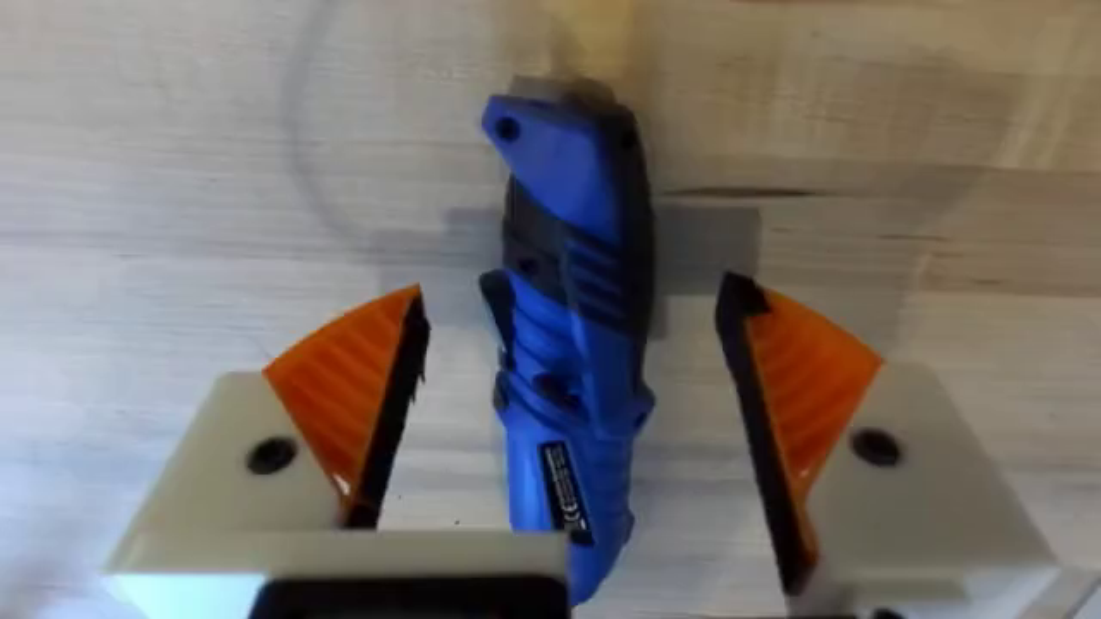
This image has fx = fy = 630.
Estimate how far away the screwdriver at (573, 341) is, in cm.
20.1
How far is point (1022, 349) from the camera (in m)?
0.233
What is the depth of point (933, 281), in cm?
22.1
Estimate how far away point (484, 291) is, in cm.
19.7
